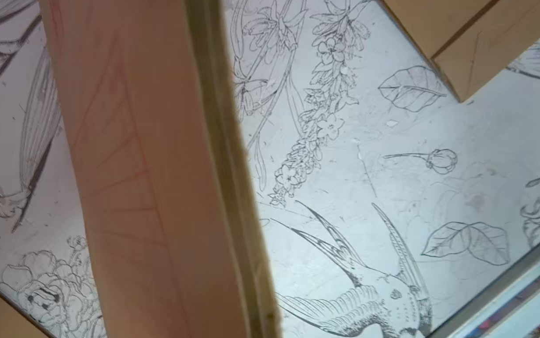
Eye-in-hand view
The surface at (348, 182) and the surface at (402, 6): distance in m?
0.134 m

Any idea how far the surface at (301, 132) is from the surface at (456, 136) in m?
0.123 m

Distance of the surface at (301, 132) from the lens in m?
0.267 m

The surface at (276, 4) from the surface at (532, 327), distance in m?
0.332 m

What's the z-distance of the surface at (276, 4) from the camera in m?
0.265 m

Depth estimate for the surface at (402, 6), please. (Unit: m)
0.271 m

